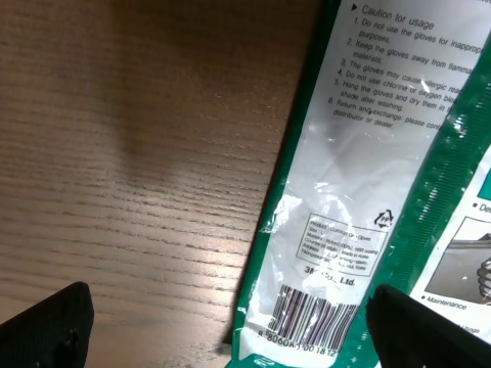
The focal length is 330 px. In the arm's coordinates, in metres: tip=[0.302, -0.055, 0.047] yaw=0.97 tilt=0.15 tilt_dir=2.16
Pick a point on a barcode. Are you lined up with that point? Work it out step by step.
Barcode: at (311, 322)
Spot straight below the gripper: (219, 218)
Error right in the picture ≈ 0.044 m
Error up in the picture ≈ -0.050 m
Picture right, in the arm's axes = (cos(yaw), sin(yaw)) = (cos(0.97), sin(0.97)) = (0.565, 0.825)
Picture up, in the arm's axes = (-sin(yaw), cos(yaw)) = (-0.825, 0.565)
Move = error right × picture right + error up × picture up = 0.044 × (0.565, 0.825) + (-0.050) × (-0.825, 0.565) = (0.066, 0.008) m
New position = tip + move = (0.302, -0.055) + (0.066, 0.008) = (0.368, -0.047) m
Length of the move = √(0.066² + 0.008²) = 0.066 m
Lined up (within 0.02 m)? 0.066 ≥ 0.02, so no
